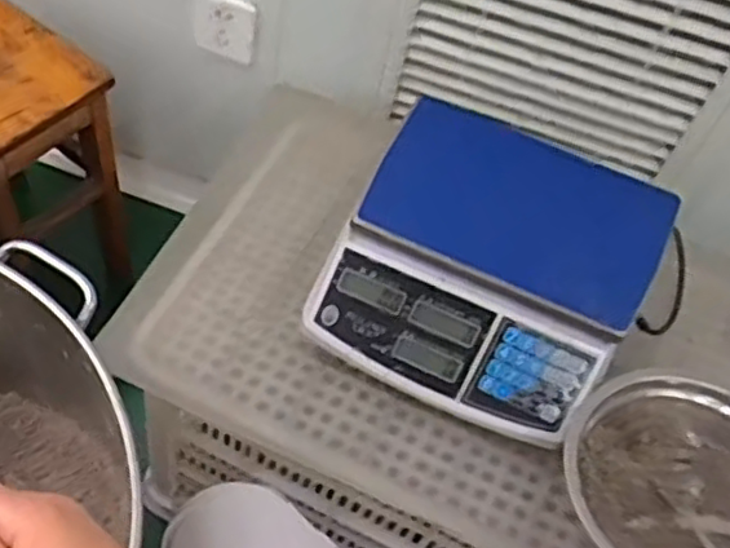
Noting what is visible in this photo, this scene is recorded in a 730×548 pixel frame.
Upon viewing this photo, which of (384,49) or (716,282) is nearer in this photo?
(716,282)

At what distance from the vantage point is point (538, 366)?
0.746 metres

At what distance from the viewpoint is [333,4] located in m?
1.065

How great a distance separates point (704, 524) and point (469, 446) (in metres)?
0.217

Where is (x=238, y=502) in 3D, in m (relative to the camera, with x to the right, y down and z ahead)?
(-0.104, 0.187, 0.629)

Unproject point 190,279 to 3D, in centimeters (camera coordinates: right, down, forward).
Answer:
(-18.2, 0.8, 82.3)

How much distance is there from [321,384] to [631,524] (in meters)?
0.305

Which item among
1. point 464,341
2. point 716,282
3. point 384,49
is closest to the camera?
point 464,341

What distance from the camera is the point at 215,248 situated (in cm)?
85.9

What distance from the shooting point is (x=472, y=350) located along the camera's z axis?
2.487 ft

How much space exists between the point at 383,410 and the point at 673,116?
1.697ft

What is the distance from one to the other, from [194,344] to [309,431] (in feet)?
0.475

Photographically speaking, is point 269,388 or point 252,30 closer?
point 269,388

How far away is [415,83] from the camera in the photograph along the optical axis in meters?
1.130

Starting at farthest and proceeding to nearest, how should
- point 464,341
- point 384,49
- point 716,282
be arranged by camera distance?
point 384,49, point 716,282, point 464,341

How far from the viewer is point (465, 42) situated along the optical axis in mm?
1075

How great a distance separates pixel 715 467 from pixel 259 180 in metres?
0.533

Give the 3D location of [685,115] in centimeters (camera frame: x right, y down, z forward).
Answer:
(35.2, -16.6, 102.3)

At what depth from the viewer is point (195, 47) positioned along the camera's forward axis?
118.1 centimetres

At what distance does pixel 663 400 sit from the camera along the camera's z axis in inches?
30.68

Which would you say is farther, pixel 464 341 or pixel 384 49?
pixel 384 49

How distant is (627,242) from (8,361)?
24.36 inches

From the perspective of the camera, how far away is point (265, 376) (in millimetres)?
785
